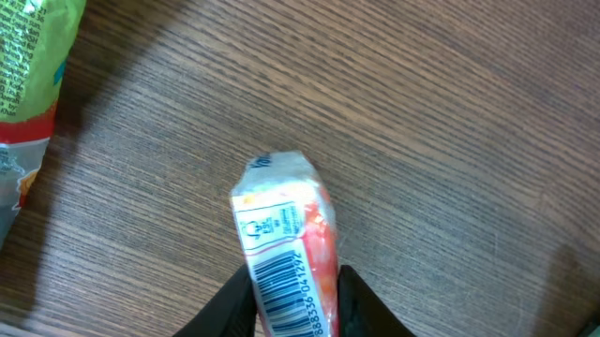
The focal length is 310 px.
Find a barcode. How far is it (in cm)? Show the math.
Location: (284, 281)
Edge pixels: (261, 305), (314, 290)
Size in the image = √((314 − 261)² + (305 − 290)²) = 55 px
Real size ≈ 1.5 cm
Distance = focal length × real size / size in the image = 310 × 1.5 / 55 = 8.5 cm
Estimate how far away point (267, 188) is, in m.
0.083
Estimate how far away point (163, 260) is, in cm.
13.1
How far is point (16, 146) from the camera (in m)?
0.103
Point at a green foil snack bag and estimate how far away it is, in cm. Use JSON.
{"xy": [38, 21], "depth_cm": 9.0}
